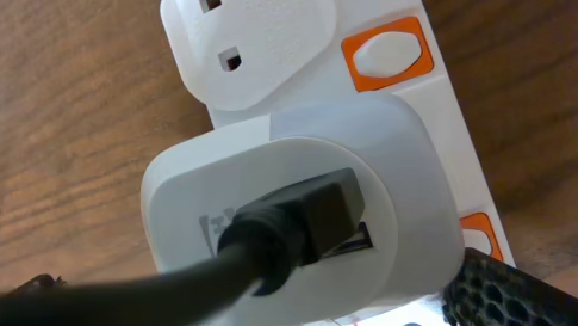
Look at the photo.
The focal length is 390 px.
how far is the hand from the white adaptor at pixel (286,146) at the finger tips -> 4.2 cm.
